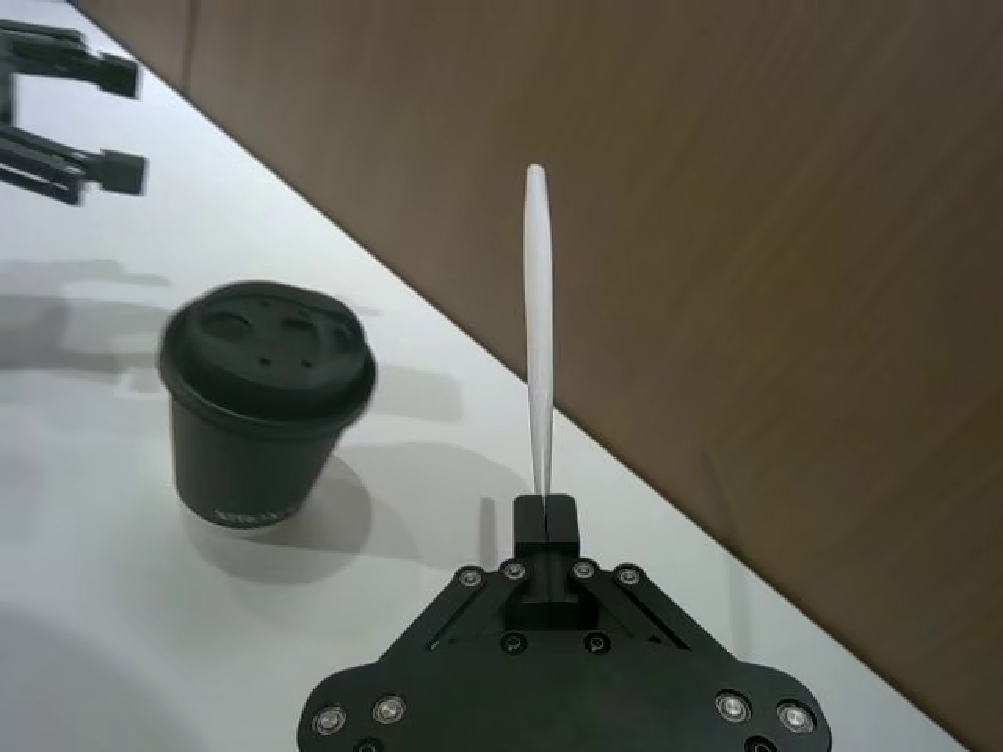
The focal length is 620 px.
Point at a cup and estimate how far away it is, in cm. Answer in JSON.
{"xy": [267, 361], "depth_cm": 23.9}
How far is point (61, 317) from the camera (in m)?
0.348
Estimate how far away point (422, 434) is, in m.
0.396
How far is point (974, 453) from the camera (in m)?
0.348
